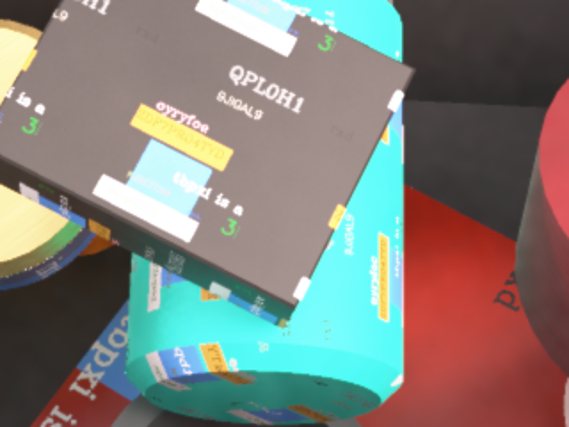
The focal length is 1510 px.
(1) From where this photo was taken, how far away is the box located at x=194, y=121?
Solution: 377 mm
(2) The box located at x=194, y=121 and point x=397, y=328: distance?
Solution: 89 mm
(3) Please give distance of point x=255, y=317 from point x=205, y=111.
Solution: 57 mm
(4) How far off is point x=255, y=317 from whoever took this picture?
Solution: 395 mm
(5) Depth check: which is nearer the camera, point x=445, y=50 or point x=48, y=166?
Solution: point x=48, y=166
(6) Quick check: how far is point x=290, y=326 from point x=440, y=317?
Solution: 156 mm
(7) Based on this photo, what's the distance between point x=445, y=50 and point x=48, y=166?
Solution: 238 mm
